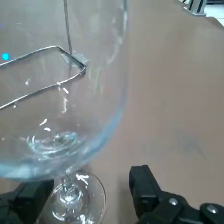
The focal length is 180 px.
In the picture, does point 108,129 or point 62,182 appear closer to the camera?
point 62,182

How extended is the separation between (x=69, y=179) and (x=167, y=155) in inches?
4.59

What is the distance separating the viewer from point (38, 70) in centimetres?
31.6

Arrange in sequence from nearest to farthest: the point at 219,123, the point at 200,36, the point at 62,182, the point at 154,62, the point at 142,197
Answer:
1. the point at 142,197
2. the point at 62,182
3. the point at 219,123
4. the point at 154,62
5. the point at 200,36

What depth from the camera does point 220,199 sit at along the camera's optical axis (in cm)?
18.4

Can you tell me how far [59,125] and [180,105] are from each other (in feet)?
0.60

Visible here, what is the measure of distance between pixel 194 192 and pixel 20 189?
16.7 cm

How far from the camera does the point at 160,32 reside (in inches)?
19.25

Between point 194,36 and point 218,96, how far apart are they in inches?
9.76

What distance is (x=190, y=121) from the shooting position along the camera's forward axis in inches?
10.21

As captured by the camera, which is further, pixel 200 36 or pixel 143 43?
pixel 200 36

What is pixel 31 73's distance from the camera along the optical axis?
0.31 meters

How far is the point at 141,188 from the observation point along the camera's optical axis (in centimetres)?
10.9

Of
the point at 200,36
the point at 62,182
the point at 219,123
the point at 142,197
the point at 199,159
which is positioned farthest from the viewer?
the point at 200,36

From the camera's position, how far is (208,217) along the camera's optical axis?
83 mm

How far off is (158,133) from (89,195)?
118 mm

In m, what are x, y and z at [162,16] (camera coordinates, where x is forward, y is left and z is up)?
(0.580, -0.159, 0.304)

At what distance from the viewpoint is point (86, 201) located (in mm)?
174

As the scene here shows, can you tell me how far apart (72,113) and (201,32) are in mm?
437

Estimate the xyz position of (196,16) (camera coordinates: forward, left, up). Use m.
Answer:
(0.585, -0.269, 0.304)

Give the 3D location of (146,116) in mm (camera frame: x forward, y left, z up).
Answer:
(262, -50, -6)

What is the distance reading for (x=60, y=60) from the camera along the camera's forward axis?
1.120 feet

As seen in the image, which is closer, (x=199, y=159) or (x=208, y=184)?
(x=208, y=184)
